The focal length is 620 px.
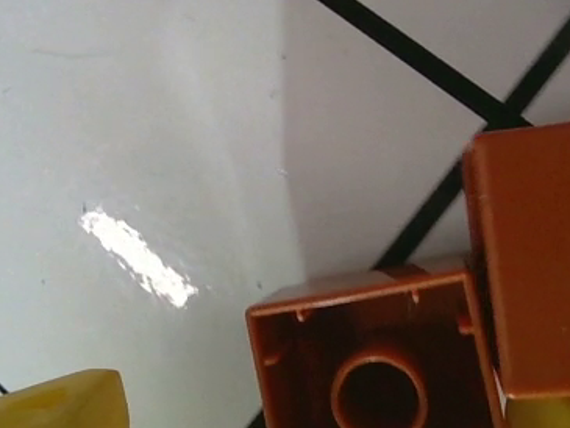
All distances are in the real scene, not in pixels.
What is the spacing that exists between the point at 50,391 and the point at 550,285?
0.215 feet

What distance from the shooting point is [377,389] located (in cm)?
10.0

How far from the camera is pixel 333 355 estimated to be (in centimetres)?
10.6

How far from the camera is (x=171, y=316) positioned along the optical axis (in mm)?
116

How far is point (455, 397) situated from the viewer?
102mm

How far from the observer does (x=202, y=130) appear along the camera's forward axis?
0.372ft

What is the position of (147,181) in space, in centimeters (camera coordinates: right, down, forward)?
(-2.6, -0.6, 11.6)

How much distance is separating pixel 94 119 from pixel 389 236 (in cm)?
6.0

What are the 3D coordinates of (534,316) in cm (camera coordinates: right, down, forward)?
(2.9, 1.2, 7.2)

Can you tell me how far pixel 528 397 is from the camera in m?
0.07

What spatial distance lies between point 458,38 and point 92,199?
0.07 m

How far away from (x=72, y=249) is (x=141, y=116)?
29 mm

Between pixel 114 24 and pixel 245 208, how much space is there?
44 mm

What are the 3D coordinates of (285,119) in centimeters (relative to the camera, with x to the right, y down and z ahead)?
(0.0, -1.7, 11.0)

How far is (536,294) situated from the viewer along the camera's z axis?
7.1cm

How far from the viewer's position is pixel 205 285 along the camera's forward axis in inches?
4.49

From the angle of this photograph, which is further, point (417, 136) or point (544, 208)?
point (417, 136)

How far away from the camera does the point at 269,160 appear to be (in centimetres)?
11.1

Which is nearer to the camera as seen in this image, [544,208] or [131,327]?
[544,208]

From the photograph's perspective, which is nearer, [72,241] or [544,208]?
[544,208]
